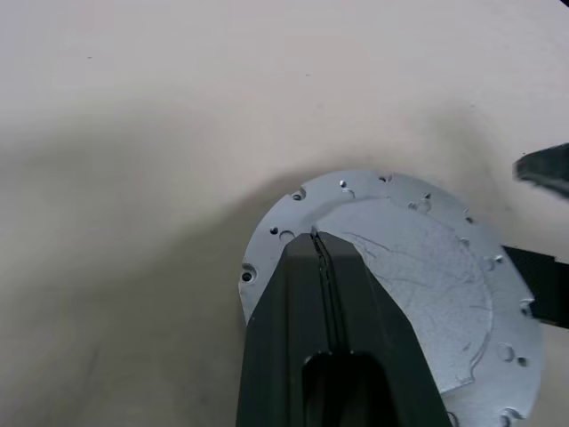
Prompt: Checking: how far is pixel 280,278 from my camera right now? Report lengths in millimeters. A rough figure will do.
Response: 72

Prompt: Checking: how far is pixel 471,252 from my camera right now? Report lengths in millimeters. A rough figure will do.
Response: 111

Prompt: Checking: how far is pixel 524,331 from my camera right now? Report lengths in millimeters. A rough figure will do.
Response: 99

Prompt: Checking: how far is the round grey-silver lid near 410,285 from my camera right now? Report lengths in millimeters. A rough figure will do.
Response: 102

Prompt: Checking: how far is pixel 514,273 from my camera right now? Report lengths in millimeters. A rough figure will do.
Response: 109

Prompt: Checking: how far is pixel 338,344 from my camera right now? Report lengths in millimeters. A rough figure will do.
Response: 58

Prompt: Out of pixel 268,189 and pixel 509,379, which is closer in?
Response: pixel 509,379

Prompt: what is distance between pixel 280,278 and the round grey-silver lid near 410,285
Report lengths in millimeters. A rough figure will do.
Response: 49

